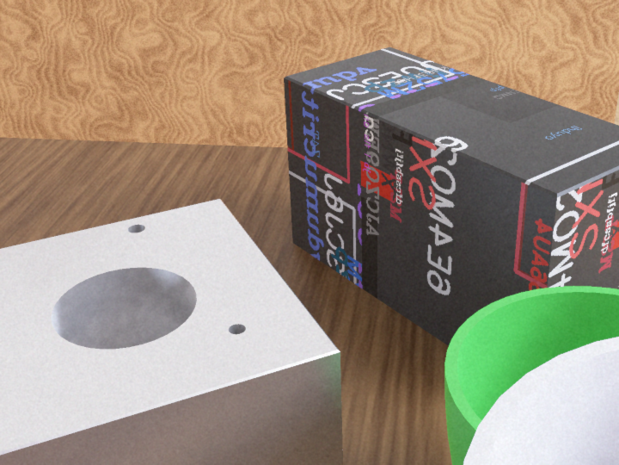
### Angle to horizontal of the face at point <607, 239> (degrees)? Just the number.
90

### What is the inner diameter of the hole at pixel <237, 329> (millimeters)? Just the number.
5

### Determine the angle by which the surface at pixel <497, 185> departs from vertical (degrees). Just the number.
0

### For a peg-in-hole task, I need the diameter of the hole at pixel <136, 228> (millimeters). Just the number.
6

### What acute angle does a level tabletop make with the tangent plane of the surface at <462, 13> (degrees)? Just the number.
90

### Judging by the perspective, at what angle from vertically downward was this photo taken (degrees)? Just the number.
61

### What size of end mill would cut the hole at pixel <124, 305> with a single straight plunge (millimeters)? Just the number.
41

